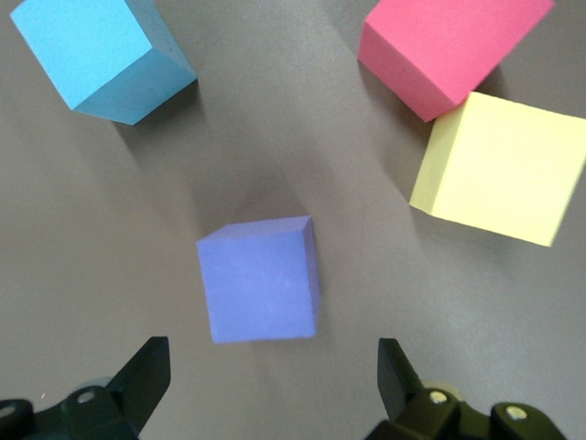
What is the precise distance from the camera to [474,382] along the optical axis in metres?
0.250

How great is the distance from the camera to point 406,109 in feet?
0.750

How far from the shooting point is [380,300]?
9.80 inches

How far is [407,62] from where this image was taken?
0.175m

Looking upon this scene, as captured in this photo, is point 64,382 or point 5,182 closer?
point 5,182

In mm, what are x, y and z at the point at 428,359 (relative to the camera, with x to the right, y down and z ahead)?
(94, 97, 252)

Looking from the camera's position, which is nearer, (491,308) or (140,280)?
(491,308)

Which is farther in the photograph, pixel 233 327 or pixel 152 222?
pixel 152 222

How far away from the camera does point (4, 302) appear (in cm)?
28.4

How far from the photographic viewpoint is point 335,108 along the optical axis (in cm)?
23.3

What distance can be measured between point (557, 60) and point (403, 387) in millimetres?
222

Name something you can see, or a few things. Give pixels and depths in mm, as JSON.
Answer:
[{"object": "purple block", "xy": [261, 280], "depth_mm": 195}]

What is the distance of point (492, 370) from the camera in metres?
0.248

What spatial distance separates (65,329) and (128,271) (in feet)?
0.251

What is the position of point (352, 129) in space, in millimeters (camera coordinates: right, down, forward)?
(38, -62, 234)

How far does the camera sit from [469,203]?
0.178 m

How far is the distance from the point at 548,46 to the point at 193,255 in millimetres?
267

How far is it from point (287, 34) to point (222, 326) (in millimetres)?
187
